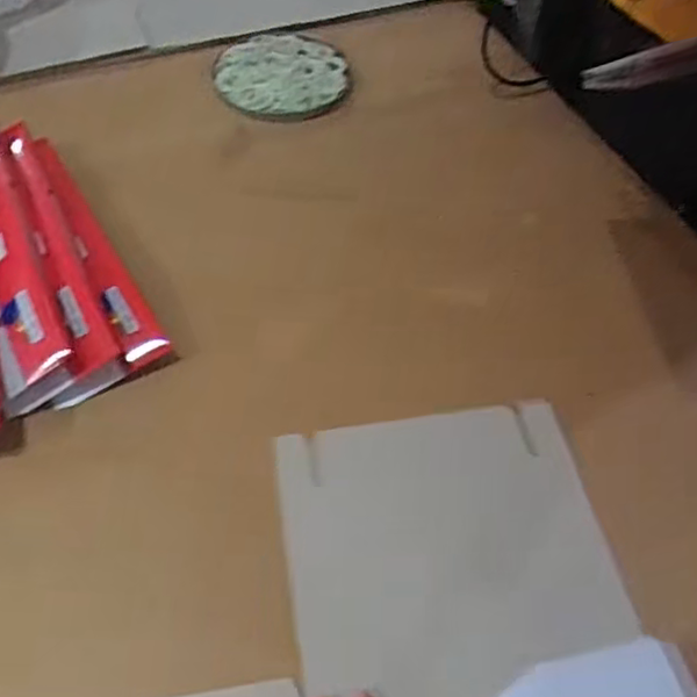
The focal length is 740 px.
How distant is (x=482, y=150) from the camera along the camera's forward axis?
2.624 ft

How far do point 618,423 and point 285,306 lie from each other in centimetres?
31.1

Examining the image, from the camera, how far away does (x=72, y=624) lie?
1.958ft

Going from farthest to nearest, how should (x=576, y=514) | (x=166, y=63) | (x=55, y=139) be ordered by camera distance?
(x=166, y=63)
(x=55, y=139)
(x=576, y=514)

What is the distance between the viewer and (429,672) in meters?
0.535

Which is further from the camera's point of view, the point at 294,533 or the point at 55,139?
the point at 55,139

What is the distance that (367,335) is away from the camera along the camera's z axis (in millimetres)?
670

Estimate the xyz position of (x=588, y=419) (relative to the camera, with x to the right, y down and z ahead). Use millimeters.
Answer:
(204, 61, 628)

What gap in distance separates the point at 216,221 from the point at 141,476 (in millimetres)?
277

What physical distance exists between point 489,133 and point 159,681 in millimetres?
636

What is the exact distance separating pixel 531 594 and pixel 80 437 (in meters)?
0.379

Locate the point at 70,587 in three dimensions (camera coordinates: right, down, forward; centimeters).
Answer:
(-22.6, 19.4, 60.1)

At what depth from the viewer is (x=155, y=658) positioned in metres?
0.584

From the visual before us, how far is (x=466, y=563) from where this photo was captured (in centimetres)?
56.4

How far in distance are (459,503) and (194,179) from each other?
442mm

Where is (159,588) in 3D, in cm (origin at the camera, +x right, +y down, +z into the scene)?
(-15.2, 19.3, 59.4)

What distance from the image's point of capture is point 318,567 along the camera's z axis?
56.3cm

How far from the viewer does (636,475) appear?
0.594 meters

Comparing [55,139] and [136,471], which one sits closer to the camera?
[136,471]

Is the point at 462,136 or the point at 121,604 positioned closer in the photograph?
the point at 121,604

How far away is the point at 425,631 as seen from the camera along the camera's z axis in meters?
0.549

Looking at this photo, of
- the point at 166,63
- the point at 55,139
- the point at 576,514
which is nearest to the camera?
the point at 576,514

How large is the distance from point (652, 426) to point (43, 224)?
1.877ft
